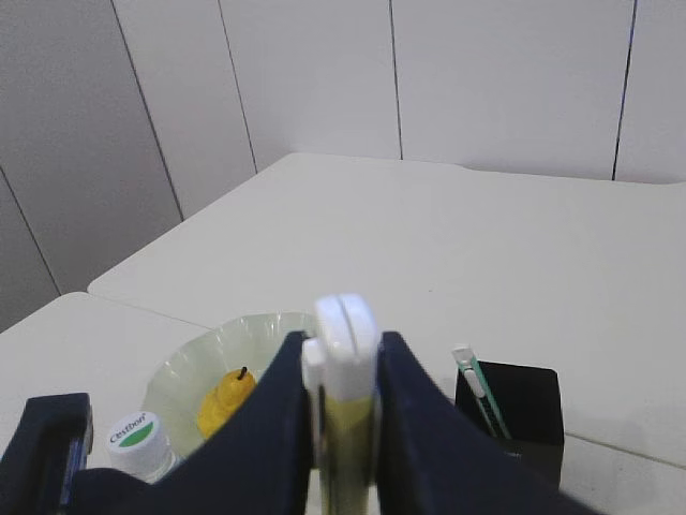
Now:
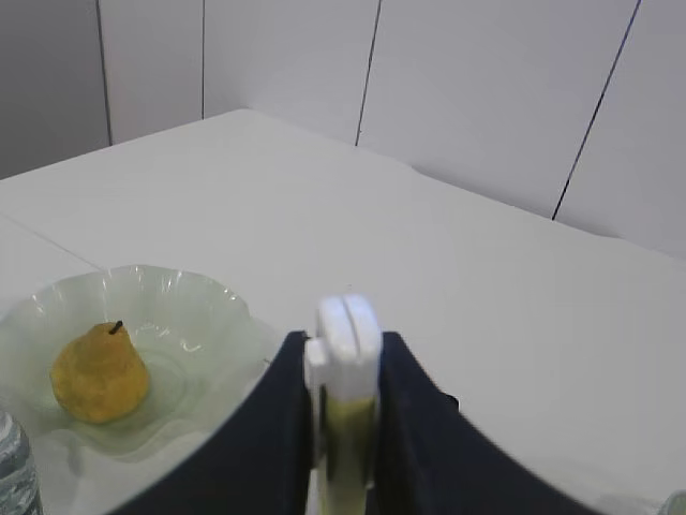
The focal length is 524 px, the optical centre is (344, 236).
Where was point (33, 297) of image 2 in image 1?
[166, 363]
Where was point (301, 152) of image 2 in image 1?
[353, 179]
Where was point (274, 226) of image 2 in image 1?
[347, 254]
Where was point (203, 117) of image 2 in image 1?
[257, 171]
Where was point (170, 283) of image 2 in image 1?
[273, 326]
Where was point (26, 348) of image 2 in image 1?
[172, 407]
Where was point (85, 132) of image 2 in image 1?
[158, 211]
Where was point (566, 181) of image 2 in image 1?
[616, 139]
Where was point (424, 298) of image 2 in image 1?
[503, 286]
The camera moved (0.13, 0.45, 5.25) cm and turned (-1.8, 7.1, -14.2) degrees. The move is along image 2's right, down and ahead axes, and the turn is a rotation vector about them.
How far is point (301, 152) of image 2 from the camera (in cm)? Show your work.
Same point in image 1: (353, 179)
Lens distortion: small
Corrected for the turn = (353, 179) rotated by (1.8, -7.1, 14.2) degrees = (304, 158)
Disparity in y = 158 - 152 = 6 px, too small to triangulate
Depth ≈ 101.4 cm
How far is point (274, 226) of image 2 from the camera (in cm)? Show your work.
Same point in image 1: (347, 254)
Lens distortion: small
Corrected for the turn = (347, 254) rotated by (1.8, -7.1, 14.2) degrees = (280, 230)
Disparity in x = 280 - 274 = 6 px, too small to triangulate
Depth ≈ 76.1 cm
